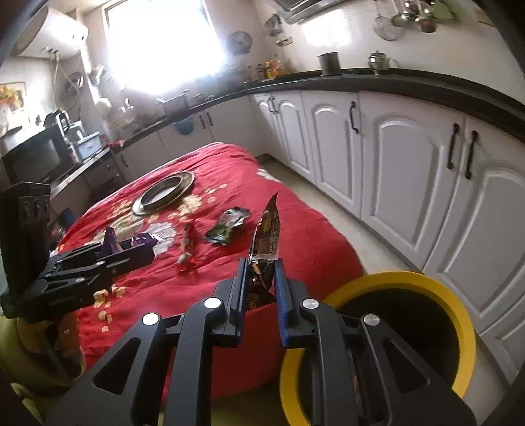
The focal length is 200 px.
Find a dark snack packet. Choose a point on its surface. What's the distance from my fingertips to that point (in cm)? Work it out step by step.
Where the fingertips would meet: at (262, 270), depth ≈ 12.9 cm
Dark snack packet: at (232, 218), depth ≈ 31.9 cm
Forward = object depth − fingertip depth = 31.9 − 12.9 = 19.0 cm
Right of the fingertips ≈ -4.6 cm
Down from the fingertips ≈ -3.2 cm
Distance = √(forward² + right² + down²) = √(19.0² + (-4.6)² + (-3.2)²) = 19.8 cm
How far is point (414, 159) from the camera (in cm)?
45.9
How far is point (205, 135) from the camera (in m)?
1.559
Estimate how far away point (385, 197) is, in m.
0.663
